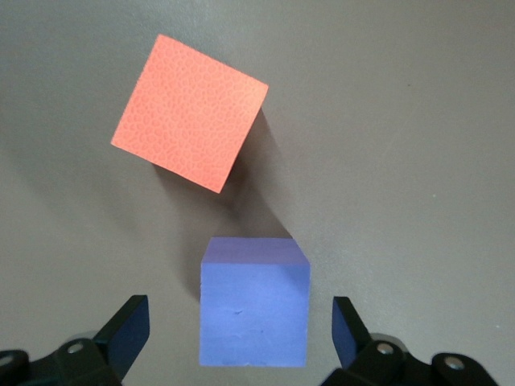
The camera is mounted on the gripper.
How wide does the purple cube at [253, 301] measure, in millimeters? 59mm.
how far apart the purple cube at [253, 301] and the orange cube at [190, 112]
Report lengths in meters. 0.105m.
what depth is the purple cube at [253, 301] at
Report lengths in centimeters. 17.1cm.
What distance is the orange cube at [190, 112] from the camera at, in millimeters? 154mm.
